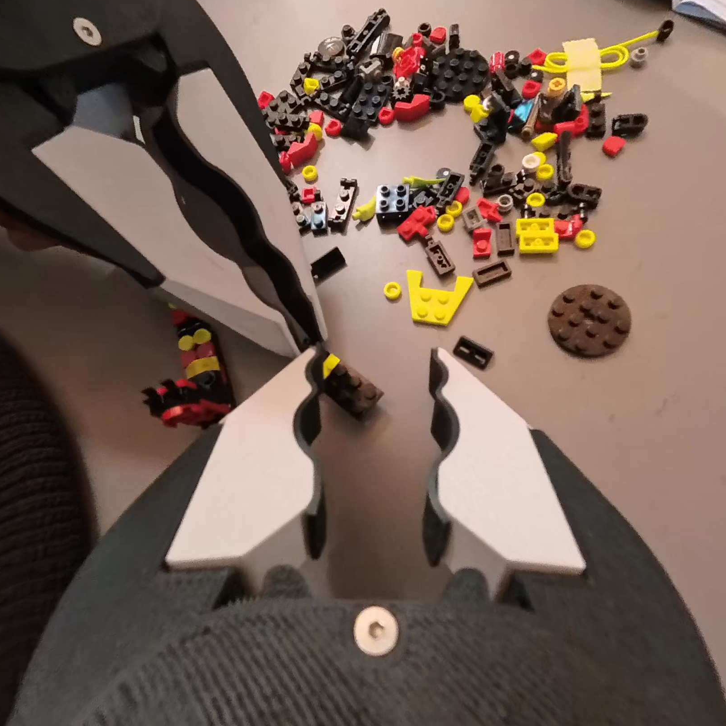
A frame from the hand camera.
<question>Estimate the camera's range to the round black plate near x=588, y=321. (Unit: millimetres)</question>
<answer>~152 mm.</answer>
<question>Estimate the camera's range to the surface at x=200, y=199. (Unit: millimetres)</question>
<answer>~151 mm.</answer>
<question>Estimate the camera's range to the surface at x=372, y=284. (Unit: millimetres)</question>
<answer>~181 mm.</answer>
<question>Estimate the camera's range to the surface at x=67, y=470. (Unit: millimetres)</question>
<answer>~172 mm.</answer>
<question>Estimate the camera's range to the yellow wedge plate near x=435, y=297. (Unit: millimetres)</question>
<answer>~168 mm.</answer>
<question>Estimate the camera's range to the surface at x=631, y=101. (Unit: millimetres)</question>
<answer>~180 mm.</answer>
